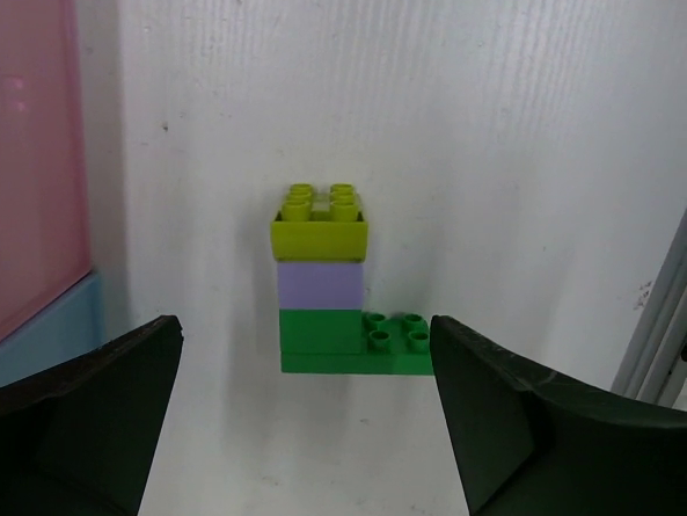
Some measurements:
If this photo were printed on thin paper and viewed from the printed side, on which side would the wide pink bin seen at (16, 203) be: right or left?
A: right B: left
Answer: B: left
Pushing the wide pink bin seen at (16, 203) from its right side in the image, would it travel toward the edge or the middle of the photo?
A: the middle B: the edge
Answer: B: the edge
